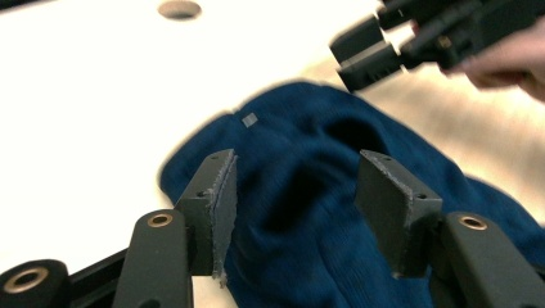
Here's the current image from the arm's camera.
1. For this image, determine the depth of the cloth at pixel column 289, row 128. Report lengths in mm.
About 202 millimetres from the camera.
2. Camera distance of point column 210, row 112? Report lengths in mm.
Its depth is about 238 millimetres.
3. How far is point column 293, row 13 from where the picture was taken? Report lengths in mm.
Somewhere near 351 millimetres.
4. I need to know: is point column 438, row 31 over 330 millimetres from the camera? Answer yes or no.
No
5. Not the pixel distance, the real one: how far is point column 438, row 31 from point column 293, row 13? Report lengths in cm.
That's roughly 22.2 centimetres.
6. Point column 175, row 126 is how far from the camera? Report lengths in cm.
Around 22.5 centimetres.
